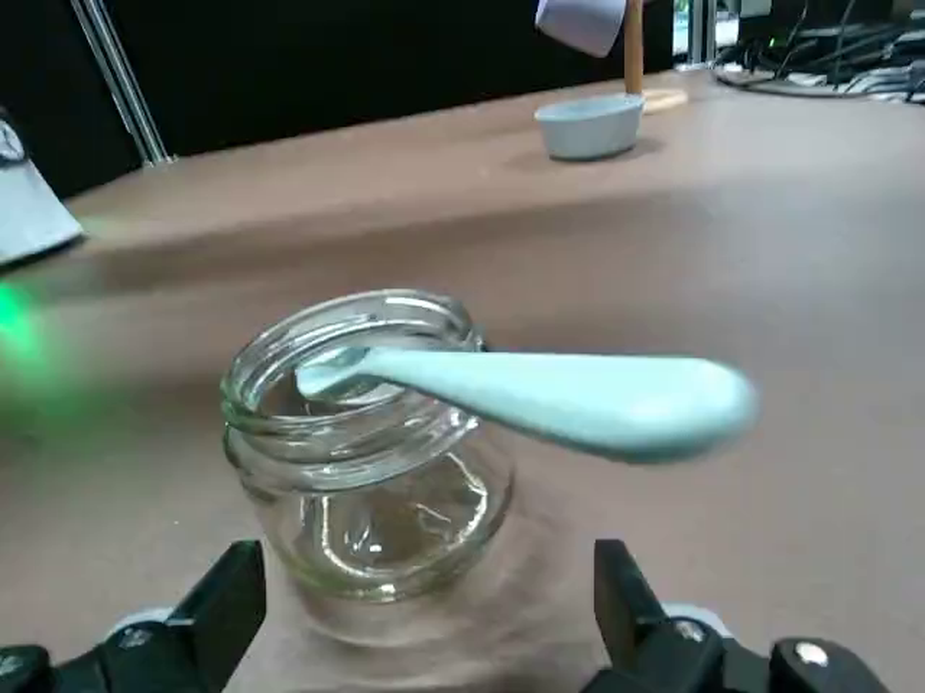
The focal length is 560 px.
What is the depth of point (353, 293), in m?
0.383
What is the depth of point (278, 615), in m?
0.171
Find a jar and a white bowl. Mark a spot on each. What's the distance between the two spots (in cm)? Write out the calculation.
Jar: at (370, 511), depth ≈ 17.9 cm
White bowl: at (599, 126), depth ≈ 57.7 cm
Difference in the image plane ≈ 33.0 cm
Depth difference = 57.7 − 17.9 = 39.8 cm
Distance = √(difference in the image plane² + depth difference²) = √(33.0² + 39.8²) = 51.7 cm
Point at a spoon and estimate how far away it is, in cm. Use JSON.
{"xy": [627, 407], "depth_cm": 7.6}
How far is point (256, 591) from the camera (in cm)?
13.3
